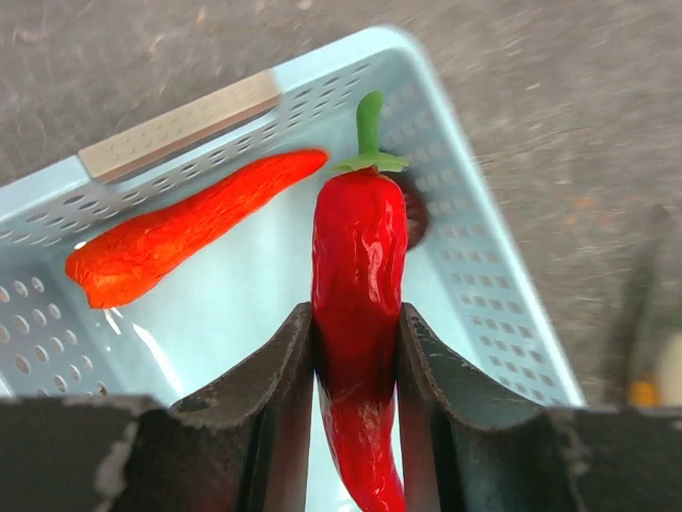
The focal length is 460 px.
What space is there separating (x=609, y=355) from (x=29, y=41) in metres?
0.411

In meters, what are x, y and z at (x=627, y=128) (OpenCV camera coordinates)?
(0.211, -0.094, 0.327)

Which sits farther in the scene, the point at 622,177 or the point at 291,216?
the point at 622,177

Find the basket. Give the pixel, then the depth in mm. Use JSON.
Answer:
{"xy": [0, 309], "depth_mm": 188}

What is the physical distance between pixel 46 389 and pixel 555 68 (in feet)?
1.141

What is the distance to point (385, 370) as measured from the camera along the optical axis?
0.419ft

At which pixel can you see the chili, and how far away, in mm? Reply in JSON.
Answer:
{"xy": [359, 251], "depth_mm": 117}

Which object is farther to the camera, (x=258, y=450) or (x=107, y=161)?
(x=107, y=161)

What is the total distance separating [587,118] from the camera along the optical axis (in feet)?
1.048

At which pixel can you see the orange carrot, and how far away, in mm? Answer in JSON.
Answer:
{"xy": [183, 222], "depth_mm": 233}

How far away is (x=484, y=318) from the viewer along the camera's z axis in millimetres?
265

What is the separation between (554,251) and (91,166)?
0.926 feet

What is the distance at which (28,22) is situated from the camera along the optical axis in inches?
9.51

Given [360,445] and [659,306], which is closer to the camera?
[360,445]

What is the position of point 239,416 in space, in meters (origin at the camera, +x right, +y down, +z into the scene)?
(-0.014, 0.023, 0.066)

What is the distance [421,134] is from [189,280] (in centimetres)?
14.7

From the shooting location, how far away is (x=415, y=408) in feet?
0.276

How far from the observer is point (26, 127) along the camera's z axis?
0.243 meters

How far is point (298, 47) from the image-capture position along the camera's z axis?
0.894 feet

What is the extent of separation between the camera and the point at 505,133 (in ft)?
1.000
